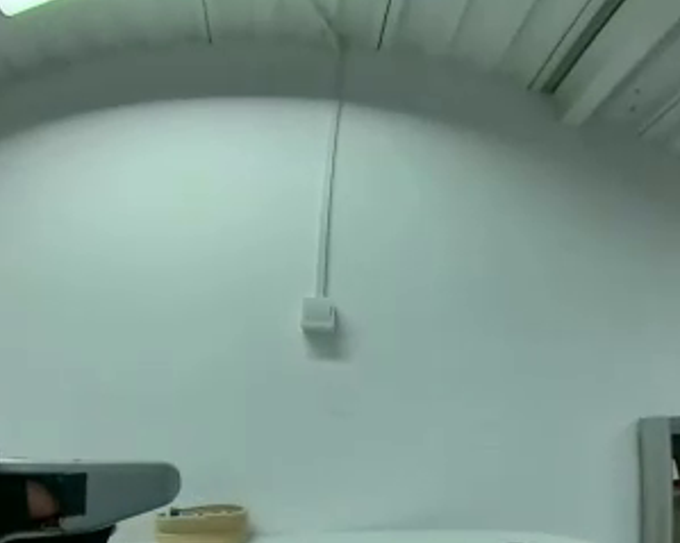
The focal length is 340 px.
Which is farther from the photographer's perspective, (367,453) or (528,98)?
(528,98)

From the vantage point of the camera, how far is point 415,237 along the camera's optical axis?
3.632ft

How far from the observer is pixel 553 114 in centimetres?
146.5

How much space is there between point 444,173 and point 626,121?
129.3 centimetres

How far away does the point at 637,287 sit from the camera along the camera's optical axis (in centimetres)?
109.7

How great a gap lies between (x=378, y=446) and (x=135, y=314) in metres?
0.789

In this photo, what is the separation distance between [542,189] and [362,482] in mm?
1251

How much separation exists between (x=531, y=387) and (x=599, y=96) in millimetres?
1344

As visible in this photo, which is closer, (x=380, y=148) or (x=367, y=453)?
(x=367, y=453)

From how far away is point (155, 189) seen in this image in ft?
3.808

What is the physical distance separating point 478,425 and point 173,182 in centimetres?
122.5

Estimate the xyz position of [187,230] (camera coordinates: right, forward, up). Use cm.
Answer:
(-46.1, 109.6, 13.7)

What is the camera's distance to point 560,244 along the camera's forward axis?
1143 mm

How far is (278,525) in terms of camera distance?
2.434ft

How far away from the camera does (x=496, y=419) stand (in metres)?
0.863

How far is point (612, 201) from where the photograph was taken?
1.276 m

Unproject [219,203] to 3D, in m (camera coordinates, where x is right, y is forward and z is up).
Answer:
(-0.374, 1.137, 0.219)

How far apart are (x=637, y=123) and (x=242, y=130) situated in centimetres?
195.2

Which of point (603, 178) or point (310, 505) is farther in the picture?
point (603, 178)

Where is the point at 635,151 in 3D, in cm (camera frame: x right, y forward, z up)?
(147.8, 146.4, 77.0)

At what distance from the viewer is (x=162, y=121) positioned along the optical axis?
1.290 metres
